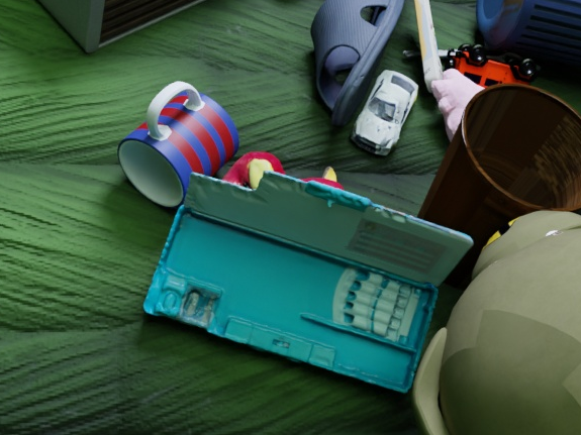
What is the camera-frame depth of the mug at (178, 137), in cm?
80.3
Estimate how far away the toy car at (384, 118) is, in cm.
95.3
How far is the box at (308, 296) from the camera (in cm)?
75.2
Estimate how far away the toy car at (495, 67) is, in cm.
102.1
